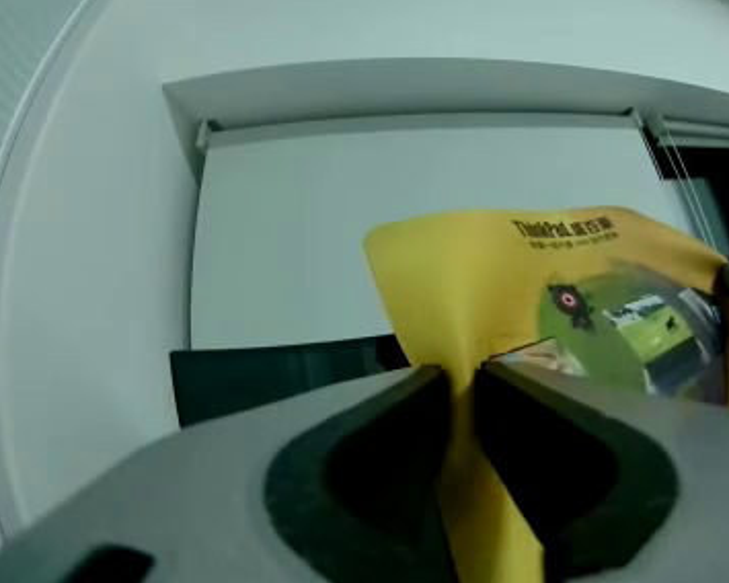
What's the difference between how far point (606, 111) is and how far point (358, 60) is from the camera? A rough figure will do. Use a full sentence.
Along the optical axis, point (606, 111) is offset behind point (358, 60) by 96 mm.

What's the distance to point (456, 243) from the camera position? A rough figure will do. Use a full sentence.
Relative to the camera, point (456, 243) sits at a depth of 149 mm.

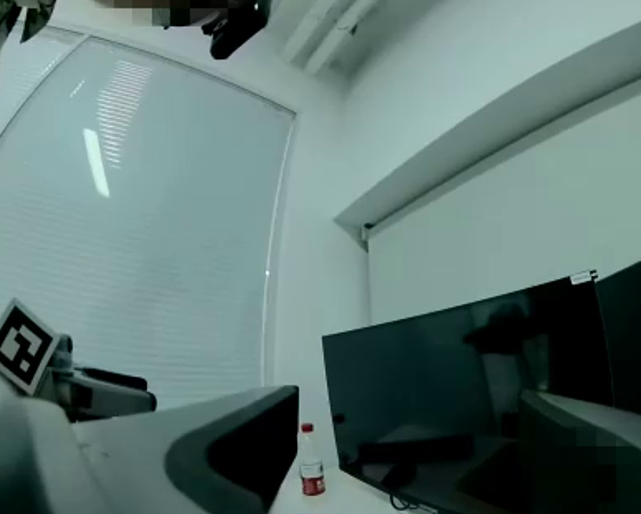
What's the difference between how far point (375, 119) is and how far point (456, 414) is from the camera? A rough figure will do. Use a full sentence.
Along the optical axis, point (375, 119) is offset behind point (456, 414) by 774 mm.

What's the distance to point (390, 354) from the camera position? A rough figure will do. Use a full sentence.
Relative to the camera, point (390, 354) sits at a depth of 419 mm.

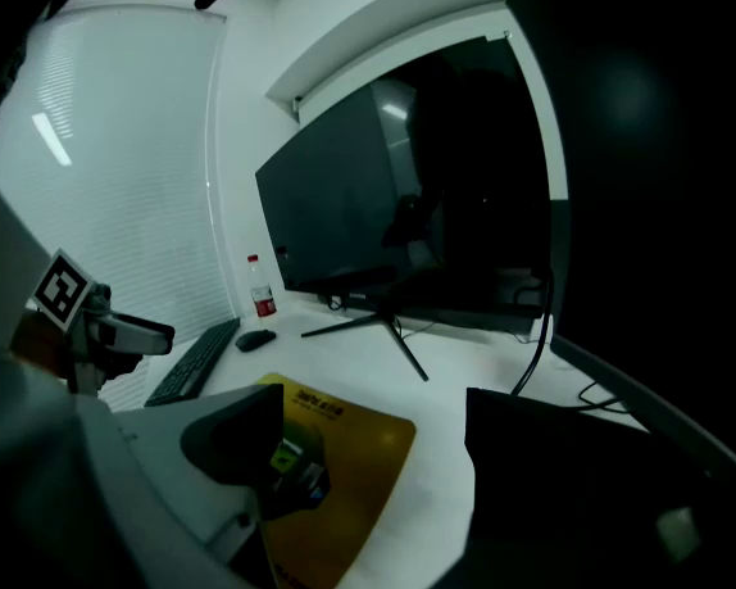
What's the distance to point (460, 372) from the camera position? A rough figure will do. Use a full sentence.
Relative to the camera, point (460, 372) sits at a depth of 267 mm.

